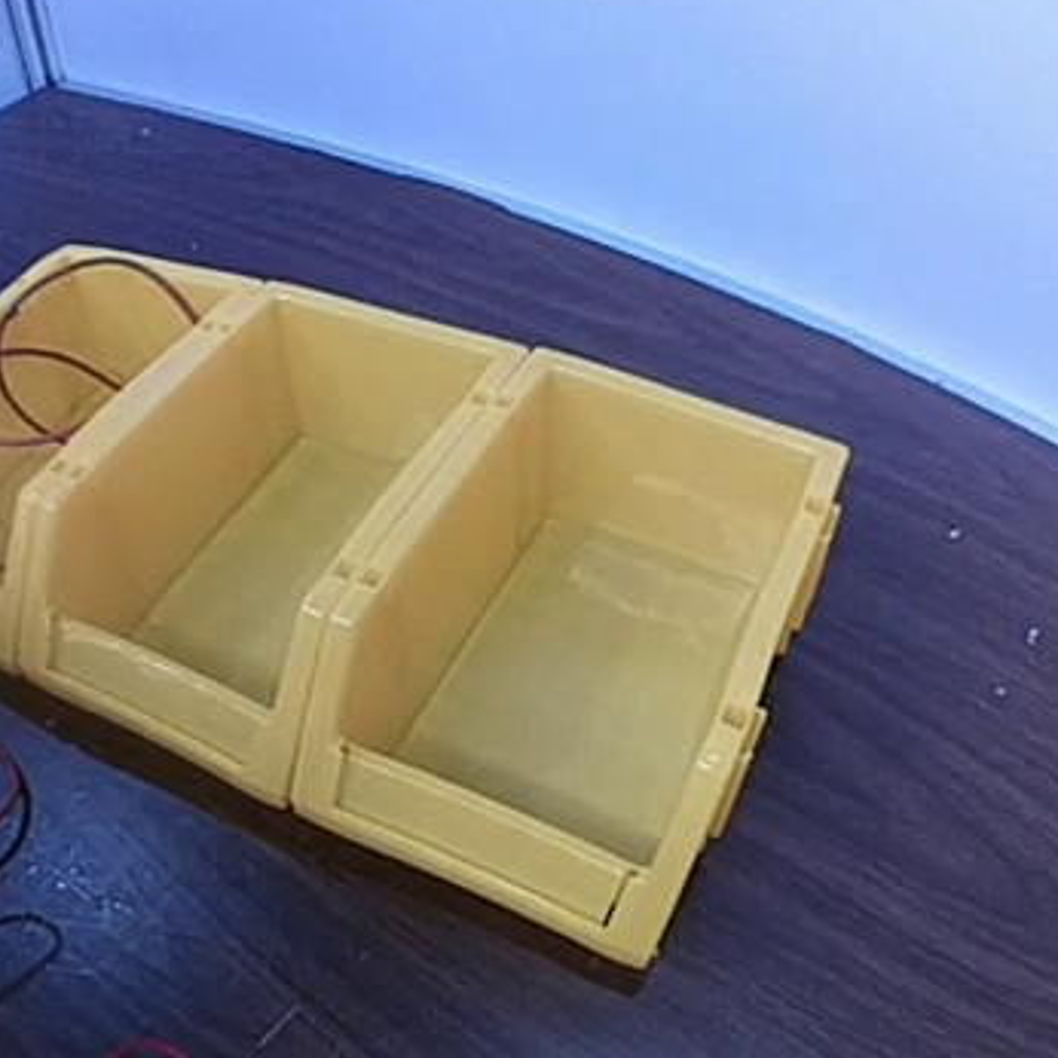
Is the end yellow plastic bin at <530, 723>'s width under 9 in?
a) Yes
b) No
a)
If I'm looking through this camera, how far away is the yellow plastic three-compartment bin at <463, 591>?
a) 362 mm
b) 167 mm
a)
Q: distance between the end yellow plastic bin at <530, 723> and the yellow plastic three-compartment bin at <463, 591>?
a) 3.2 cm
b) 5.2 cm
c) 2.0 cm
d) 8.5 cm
b)
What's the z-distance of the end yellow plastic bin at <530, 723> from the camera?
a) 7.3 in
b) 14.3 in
b)
